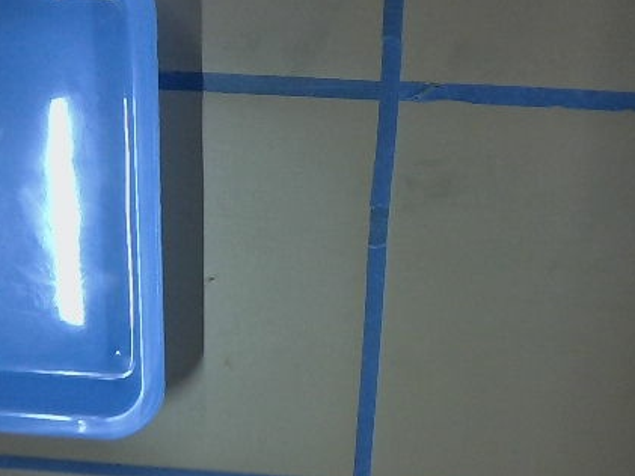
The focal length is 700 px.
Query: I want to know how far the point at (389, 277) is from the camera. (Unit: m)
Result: Looking through the camera, the point at (389, 277) is about 0.393 m away.
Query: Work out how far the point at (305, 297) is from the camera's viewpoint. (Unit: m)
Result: The camera is separated from the point at (305, 297) by 0.400 m.
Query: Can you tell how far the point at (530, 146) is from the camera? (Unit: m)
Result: The distance between the lens and the point at (530, 146) is 0.369 m.
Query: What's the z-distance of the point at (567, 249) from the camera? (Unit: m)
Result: Looking through the camera, the point at (567, 249) is about 0.381 m away.
